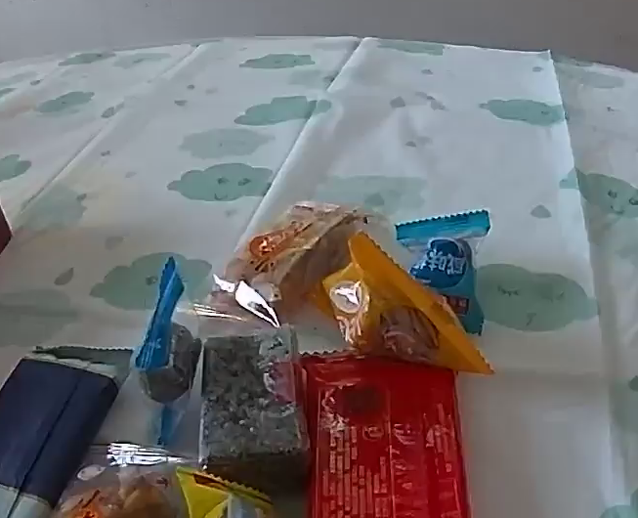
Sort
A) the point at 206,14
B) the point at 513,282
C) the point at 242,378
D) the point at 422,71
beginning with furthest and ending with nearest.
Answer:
the point at 206,14
the point at 422,71
the point at 513,282
the point at 242,378

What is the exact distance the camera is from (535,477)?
19.2 cm

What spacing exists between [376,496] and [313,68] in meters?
0.41

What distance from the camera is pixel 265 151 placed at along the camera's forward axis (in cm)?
39.3

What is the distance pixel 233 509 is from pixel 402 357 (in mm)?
93

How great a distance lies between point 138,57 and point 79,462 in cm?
50.1

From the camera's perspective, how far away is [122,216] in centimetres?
34.9

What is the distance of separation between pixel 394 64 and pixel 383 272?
0.35 meters

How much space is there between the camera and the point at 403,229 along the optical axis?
28.1cm

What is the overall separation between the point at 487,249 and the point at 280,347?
13.1 cm

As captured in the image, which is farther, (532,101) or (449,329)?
(532,101)

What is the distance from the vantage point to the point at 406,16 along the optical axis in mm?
1151

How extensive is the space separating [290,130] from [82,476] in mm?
282

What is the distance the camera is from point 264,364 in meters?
0.21

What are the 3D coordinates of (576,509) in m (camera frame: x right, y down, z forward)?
(0.089, 0.085, 0.180)

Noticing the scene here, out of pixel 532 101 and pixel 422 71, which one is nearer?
pixel 532 101

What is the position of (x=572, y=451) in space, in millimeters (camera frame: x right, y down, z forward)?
(93, 69, 199)

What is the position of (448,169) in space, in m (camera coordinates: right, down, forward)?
(0.077, -0.056, 0.359)

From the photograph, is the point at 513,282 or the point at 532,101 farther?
the point at 532,101

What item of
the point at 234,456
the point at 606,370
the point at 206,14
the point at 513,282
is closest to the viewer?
the point at 234,456

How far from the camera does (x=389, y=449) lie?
7.61 inches

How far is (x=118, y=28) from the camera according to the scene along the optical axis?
1335 millimetres

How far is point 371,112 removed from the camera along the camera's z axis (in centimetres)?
42.5
